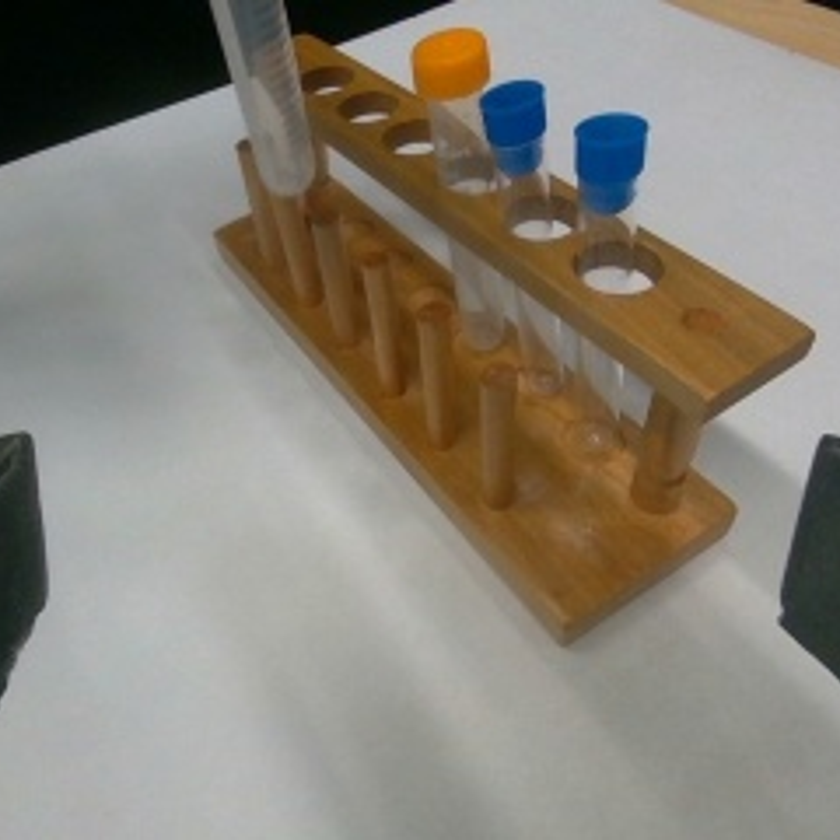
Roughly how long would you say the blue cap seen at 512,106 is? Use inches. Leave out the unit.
0.9
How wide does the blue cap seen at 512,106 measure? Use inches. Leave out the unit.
0.6
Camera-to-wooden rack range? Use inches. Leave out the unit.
9.0
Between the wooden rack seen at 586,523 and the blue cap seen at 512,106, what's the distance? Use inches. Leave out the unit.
4.8
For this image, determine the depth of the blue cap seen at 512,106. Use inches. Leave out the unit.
7.5
